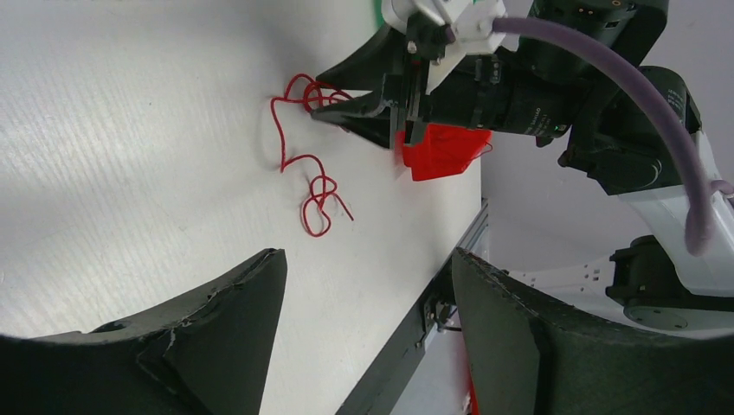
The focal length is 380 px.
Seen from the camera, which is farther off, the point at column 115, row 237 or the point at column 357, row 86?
The point at column 357, row 86
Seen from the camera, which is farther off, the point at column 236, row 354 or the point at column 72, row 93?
The point at column 72, row 93
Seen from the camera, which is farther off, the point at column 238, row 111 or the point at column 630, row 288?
The point at column 630, row 288
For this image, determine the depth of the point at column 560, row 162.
11.0 inches
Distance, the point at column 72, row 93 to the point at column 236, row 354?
7.2 inches
